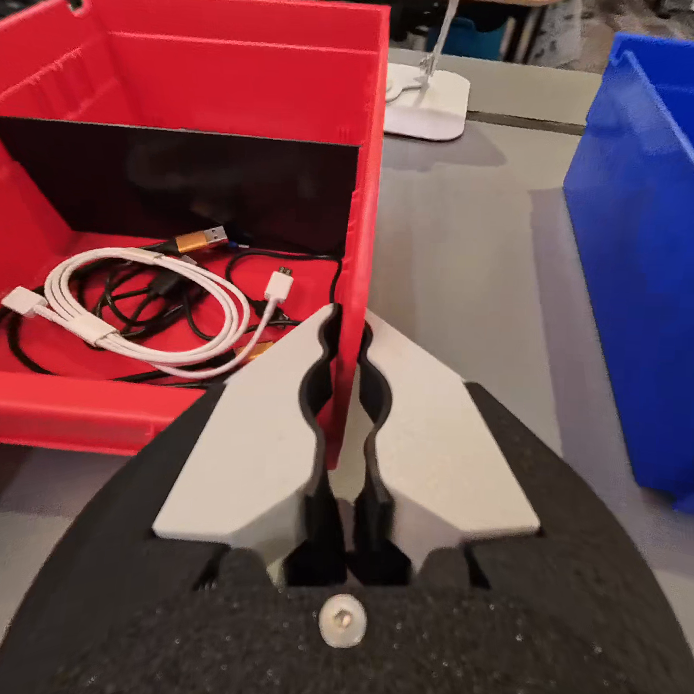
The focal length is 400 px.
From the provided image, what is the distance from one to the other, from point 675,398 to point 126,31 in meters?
0.404

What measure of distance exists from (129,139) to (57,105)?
91 millimetres

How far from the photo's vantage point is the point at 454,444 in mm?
79

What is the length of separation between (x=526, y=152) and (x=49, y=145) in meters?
0.372

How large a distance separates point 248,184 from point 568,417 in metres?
0.215

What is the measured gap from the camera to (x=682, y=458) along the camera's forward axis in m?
0.158

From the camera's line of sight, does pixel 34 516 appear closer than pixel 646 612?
No

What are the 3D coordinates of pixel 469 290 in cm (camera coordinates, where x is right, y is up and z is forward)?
(8.1, 3.7, 26.0)

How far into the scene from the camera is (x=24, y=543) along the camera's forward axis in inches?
6.39

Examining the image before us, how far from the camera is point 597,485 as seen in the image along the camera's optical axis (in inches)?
7.37

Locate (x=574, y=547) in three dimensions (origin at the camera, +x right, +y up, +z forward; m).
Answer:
(0.035, -0.031, 0.061)

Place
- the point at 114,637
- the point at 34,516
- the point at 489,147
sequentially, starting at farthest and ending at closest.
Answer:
1. the point at 489,147
2. the point at 34,516
3. the point at 114,637

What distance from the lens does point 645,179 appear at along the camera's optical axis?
20.4 centimetres

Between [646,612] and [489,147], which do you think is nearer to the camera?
[646,612]

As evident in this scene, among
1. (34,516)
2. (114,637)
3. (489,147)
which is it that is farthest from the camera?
(489,147)

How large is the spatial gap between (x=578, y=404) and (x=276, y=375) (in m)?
0.185

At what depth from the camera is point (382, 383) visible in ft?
0.318

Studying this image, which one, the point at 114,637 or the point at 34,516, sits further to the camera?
the point at 34,516

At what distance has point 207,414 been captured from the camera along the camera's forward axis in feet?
0.284

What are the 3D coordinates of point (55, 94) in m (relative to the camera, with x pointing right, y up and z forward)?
(-0.180, 0.156, 0.246)

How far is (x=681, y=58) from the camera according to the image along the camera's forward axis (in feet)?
0.871

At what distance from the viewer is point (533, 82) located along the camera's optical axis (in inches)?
18.58

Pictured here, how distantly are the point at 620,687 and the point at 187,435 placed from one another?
76mm
